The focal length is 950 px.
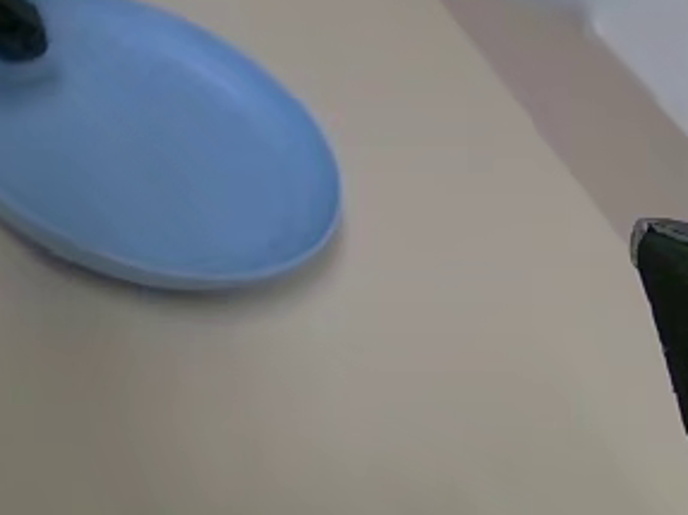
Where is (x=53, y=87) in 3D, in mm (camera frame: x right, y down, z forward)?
(-136, -80, 427)

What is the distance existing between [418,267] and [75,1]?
0.216 m

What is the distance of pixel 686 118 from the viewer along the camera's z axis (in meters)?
0.770

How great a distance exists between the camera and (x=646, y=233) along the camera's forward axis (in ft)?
0.335

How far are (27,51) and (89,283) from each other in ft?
0.410

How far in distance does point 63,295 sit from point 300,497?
111mm

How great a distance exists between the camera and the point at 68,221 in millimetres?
365

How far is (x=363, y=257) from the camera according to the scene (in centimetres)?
45.2

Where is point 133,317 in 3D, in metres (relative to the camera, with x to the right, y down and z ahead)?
(-0.079, 0.022, 0.349)

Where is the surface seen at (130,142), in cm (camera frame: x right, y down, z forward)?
(-9.9, -5.3, 42.8)

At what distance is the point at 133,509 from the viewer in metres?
0.292

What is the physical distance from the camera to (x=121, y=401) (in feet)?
1.045

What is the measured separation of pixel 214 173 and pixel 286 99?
6.7cm

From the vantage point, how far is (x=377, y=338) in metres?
0.413

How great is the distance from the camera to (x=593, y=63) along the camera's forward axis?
80.3 centimetres

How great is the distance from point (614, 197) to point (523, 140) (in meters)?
0.069

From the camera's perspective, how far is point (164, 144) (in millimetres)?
439

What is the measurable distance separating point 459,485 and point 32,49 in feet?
0.844
